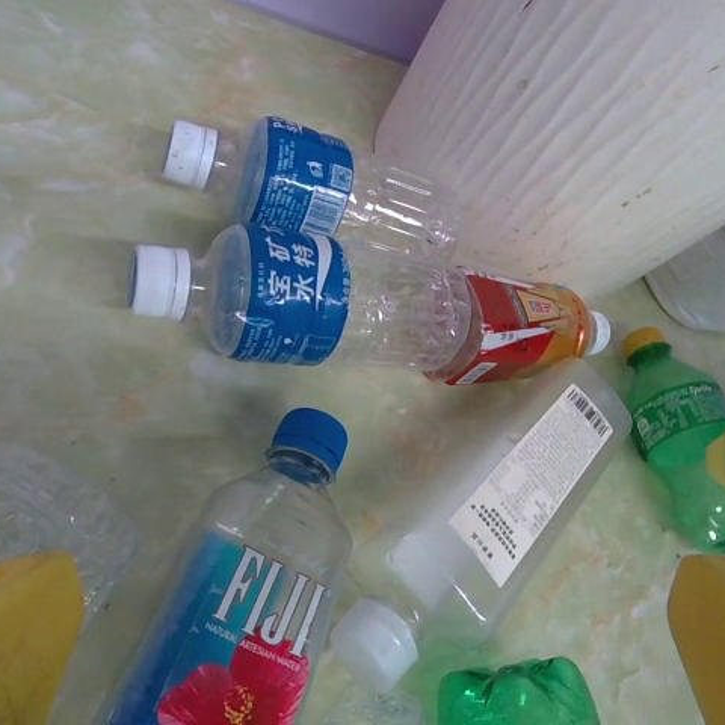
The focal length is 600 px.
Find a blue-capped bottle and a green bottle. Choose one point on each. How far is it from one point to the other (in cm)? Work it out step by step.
Blue-capped bottle: at (231, 650), depth ≈ 18.0 cm
Green bottle: at (677, 404), depth ≈ 37.5 cm
Difference across the image ≈ 24.6 cm
Depth difference = 37.5 − 18.0 = 19.5 cm
Total distance = √(difference across the image² + depth difference²) = √(24.6² + 19.5²) = 31.4 cm
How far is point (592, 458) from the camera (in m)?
0.294
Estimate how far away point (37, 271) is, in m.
0.263
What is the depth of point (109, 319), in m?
0.269
